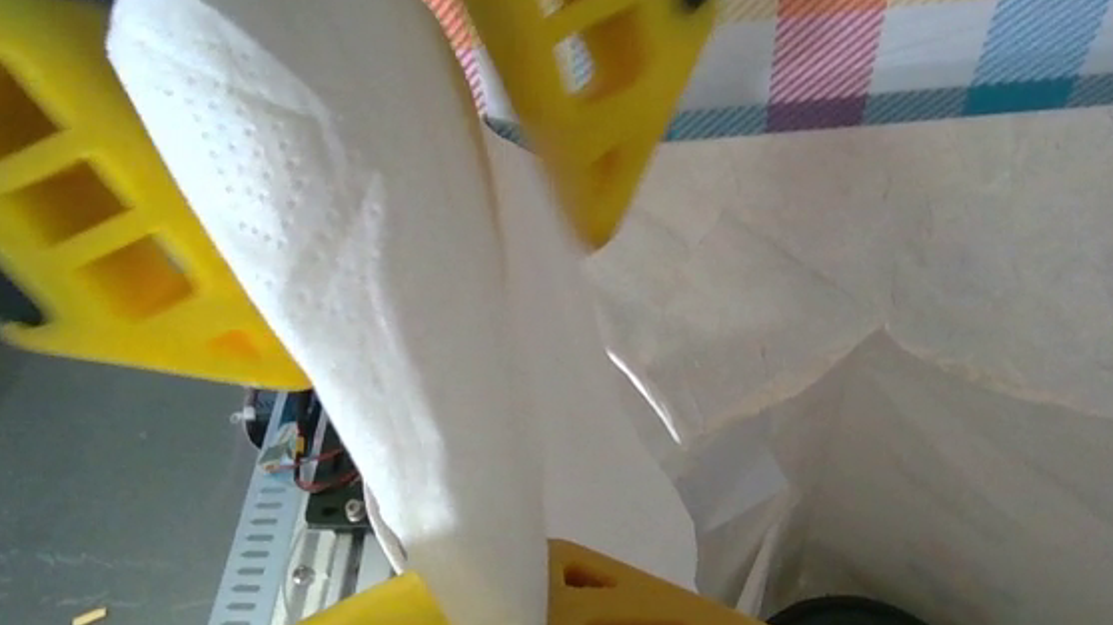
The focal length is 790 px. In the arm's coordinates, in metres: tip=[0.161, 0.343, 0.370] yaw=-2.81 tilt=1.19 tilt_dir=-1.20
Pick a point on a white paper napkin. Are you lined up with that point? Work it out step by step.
White paper napkin: pixel (380, 310)
Where the gripper would land if lowered vertically: (522, 588)
Error right in the image ≈ -0.006 m
Error up in the image ≈ 0.004 m
Image right, in the arm's axes = (cos(yaw), sin(yaw)) = (cos(-2.81), sin(-2.81)) = (-0.946, -0.326)
Image up, in the arm's axes = (-sin(yaw), cos(yaw)) = (0.326, -0.946)
Move = error right × image right + error up × image up = -0.006 × (-0.946, -0.326) + 0.004 × (0.326, -0.946) = (0.007, -0.002) m
New position = tip + move = (0.161, 0.343) + (0.007, -0.002) = (0.168, 0.341) m
Length of the move = √(0.007² + (-0.002)²) = 0.007 m
Lined up (within 0.02 m)? 0.007 < 0.02, so yes
